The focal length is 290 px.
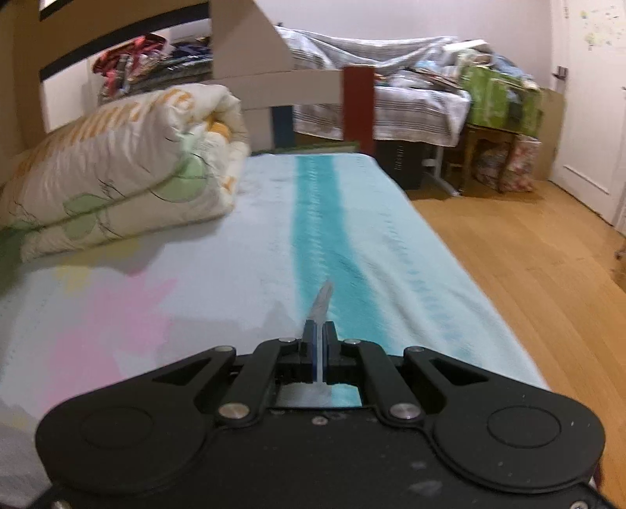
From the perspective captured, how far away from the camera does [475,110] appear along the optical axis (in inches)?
45.75

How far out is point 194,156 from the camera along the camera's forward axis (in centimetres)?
50.3

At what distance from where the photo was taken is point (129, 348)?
1.058 ft

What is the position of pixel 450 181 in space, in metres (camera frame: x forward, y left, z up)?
(1.577, -0.786, 0.455)

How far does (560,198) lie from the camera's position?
150.7 cm

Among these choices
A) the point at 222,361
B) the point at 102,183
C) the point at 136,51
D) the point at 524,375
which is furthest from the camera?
the point at 136,51

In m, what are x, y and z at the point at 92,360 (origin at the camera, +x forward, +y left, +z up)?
(0.297, 0.324, -0.147)

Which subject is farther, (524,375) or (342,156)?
(342,156)

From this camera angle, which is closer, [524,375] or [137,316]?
[524,375]

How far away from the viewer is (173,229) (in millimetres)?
567

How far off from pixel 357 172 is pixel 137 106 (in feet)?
1.952

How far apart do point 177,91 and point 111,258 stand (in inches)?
14.45

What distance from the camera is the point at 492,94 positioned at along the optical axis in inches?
42.12

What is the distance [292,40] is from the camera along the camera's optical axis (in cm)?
98.6

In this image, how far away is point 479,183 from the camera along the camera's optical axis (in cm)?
161.1

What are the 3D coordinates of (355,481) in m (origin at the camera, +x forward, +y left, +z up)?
(0.039, -0.006, -0.039)

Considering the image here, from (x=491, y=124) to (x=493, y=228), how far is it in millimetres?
543

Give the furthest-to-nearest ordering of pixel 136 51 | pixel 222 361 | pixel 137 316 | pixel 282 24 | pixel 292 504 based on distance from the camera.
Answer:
pixel 282 24, pixel 136 51, pixel 137 316, pixel 222 361, pixel 292 504

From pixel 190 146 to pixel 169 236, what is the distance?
0.190m

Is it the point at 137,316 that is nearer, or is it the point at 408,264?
the point at 137,316

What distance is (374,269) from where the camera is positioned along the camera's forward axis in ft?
1.455

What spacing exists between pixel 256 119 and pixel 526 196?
5.464 feet

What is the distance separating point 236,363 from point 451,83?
155.0 centimetres
